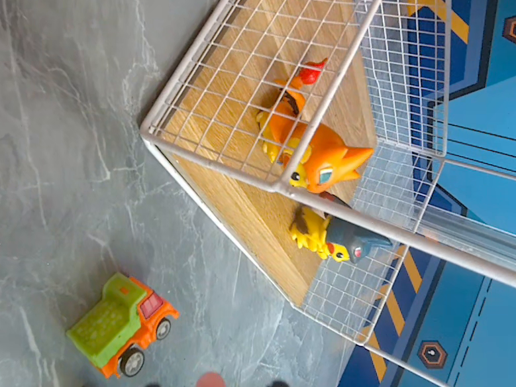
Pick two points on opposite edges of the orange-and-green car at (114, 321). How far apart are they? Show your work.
Actual size ≈ 3.3 cm
Opposite edges: (94, 306), (147, 347)
Size in the image = √((147 − 94)² + (347 − 306)²) = 67 px
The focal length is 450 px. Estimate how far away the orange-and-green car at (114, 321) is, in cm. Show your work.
Depth = focal length × actual size ÷ size in the image = 450 × 3.3 ÷ 67 = 22.2 cm
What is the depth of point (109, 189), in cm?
21.9
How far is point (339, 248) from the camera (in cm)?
34.5
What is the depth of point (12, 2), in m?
0.16
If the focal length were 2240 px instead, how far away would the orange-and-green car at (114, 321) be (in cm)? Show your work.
Depth = focal length × actual size ÷ size in the image = 2240 × 3.3 ÷ 67 = 110.3 cm
